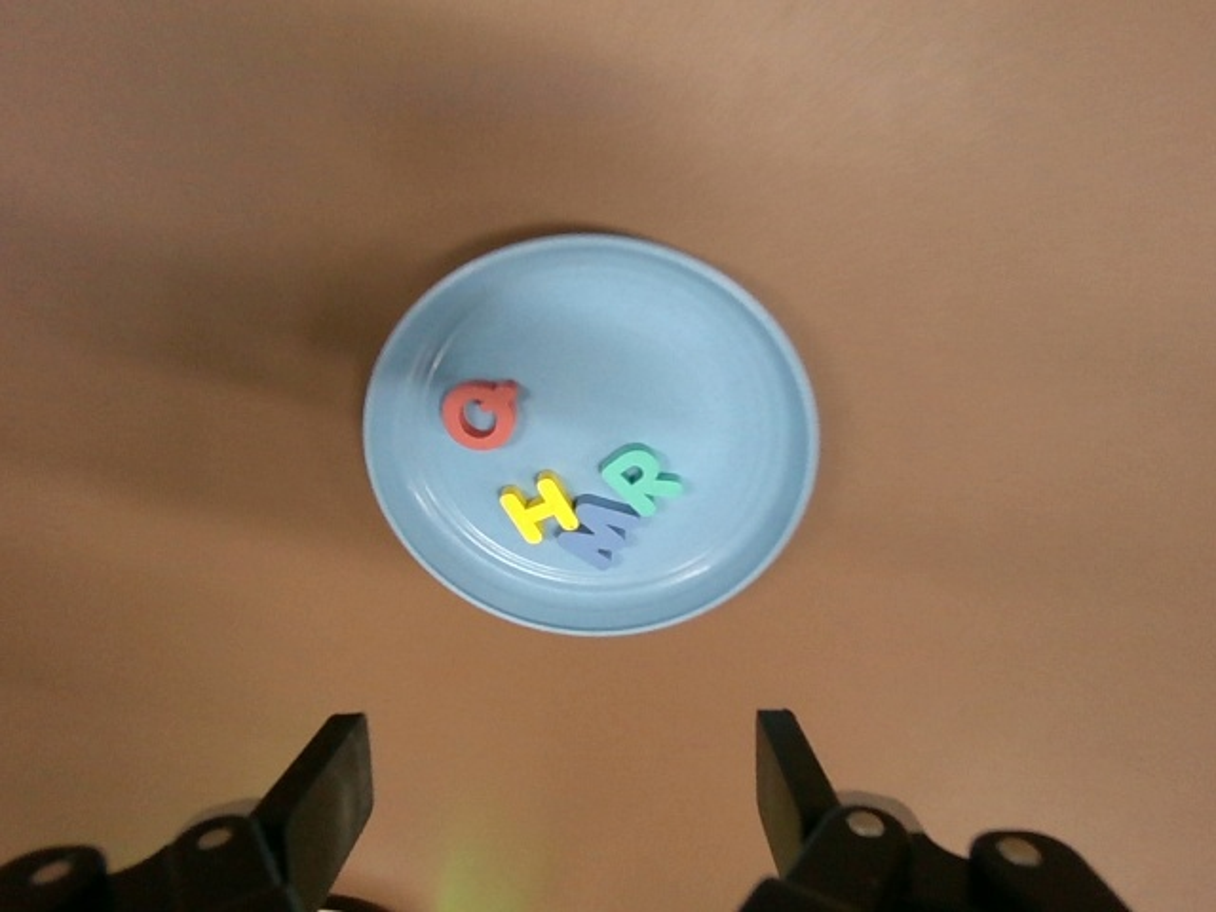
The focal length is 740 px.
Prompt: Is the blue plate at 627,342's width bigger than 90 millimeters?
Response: yep

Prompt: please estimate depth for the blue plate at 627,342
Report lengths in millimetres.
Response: around 316 millimeters

